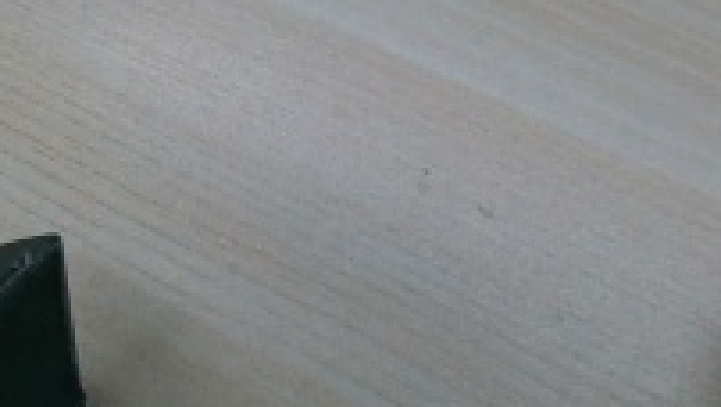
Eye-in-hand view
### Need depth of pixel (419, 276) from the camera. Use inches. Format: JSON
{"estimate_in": 5.3}

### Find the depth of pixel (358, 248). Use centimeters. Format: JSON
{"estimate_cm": 13.6}

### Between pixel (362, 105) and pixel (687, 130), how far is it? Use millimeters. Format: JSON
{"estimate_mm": 61}

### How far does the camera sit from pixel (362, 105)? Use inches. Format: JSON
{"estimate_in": 5.8}

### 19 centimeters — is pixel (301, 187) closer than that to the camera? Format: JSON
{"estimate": true}

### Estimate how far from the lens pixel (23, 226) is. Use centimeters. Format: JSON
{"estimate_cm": 14.0}

